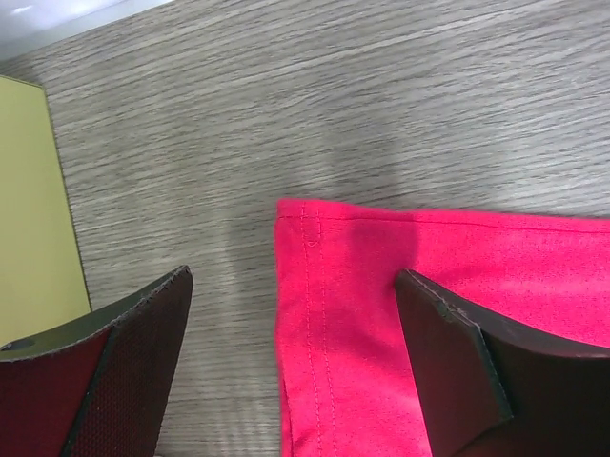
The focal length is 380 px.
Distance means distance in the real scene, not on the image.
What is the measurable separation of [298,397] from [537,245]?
120mm

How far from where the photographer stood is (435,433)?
10.4cm

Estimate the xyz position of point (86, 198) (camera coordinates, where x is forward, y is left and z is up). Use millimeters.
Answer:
(189, 112, 16)

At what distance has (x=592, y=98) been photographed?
130 mm

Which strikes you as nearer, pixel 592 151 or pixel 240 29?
pixel 592 151

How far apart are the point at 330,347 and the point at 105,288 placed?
120mm

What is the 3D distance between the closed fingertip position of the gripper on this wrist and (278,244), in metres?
0.022

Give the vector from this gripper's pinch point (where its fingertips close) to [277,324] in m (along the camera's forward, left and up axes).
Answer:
(0.021, 0.009, -0.024)

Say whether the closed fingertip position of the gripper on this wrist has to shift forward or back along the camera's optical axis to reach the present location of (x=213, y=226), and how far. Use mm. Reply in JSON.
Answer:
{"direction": "forward", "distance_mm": 24}

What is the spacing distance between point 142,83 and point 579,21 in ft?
0.581

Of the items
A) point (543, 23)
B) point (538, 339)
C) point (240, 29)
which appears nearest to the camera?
point (538, 339)

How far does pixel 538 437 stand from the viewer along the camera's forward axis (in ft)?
0.211

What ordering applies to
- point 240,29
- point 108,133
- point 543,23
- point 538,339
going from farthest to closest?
point 108,133 > point 240,29 > point 543,23 > point 538,339

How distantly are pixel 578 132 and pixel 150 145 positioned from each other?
177mm

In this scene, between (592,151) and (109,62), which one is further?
(109,62)

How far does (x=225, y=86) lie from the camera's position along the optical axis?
0.536 ft

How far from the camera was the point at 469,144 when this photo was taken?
142 millimetres

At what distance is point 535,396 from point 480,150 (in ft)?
0.338

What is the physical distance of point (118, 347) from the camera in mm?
83

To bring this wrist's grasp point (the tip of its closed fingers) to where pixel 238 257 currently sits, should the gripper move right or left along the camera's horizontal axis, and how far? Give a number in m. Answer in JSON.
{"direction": "left", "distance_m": 0.027}

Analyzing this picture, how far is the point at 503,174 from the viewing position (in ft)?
0.461

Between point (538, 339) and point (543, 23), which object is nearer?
point (538, 339)

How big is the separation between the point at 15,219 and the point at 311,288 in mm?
135

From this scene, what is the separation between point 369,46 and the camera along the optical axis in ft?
0.481

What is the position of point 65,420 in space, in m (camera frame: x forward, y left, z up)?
(0.065, 0.042, -0.033)

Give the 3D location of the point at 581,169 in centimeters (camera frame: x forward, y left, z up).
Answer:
(13.4, -10.0, 2.2)

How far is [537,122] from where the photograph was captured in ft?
0.445
